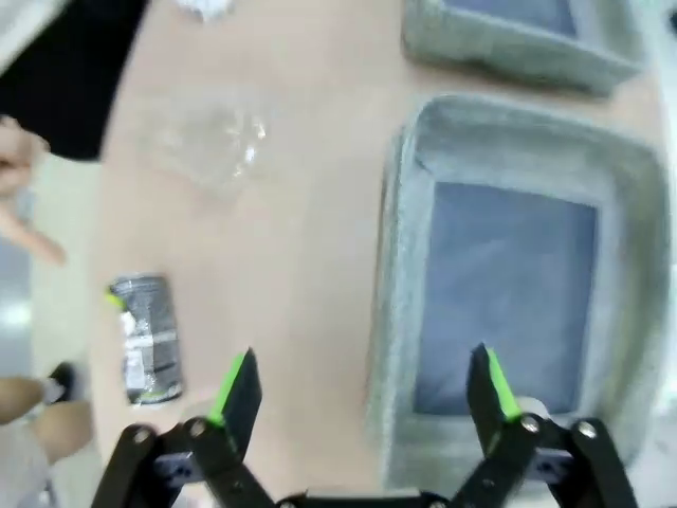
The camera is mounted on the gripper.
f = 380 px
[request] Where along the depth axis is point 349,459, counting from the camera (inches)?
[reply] About 12.1in
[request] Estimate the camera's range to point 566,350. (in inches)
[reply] About 11.6in
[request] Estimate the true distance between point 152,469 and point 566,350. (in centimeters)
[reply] About 32.8cm
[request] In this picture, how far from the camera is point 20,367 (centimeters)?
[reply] About 127.5cm
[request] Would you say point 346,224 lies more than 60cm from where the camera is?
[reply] No
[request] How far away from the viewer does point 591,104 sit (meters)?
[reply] About 0.304m
